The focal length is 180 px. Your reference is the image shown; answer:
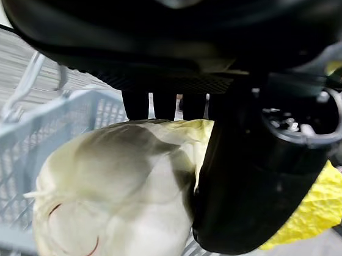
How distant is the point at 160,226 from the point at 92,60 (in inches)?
2.40

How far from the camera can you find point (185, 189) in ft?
0.224

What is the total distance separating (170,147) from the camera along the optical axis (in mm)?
78

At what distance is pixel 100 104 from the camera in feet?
1.433

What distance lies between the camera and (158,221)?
6.5 cm

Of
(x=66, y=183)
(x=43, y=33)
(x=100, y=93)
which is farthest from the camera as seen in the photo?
(x=100, y=93)

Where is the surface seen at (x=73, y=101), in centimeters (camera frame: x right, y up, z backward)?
(-17.9, 4.8, -36.1)

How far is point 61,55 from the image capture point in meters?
0.063

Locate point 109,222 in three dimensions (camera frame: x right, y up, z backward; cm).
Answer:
(-2.3, -3.5, -6.8)

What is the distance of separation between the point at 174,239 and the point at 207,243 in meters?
0.014

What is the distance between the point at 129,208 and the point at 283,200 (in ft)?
0.174

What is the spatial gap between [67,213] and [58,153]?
26 millimetres

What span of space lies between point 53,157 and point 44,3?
0.196 feet

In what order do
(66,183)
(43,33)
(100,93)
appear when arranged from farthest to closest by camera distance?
(100,93)
(66,183)
(43,33)

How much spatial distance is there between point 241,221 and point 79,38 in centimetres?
7.7

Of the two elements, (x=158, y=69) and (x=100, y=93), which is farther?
(x=100, y=93)

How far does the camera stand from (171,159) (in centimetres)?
7.2

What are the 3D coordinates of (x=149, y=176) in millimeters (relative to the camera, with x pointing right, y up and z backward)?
(-7, -18, -67)

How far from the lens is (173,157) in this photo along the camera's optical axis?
0.240 ft

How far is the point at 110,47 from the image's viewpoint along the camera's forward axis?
0.188 feet

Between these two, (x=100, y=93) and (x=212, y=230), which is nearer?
(x=212, y=230)

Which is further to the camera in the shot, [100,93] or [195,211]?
[100,93]

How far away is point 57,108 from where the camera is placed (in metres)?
0.315
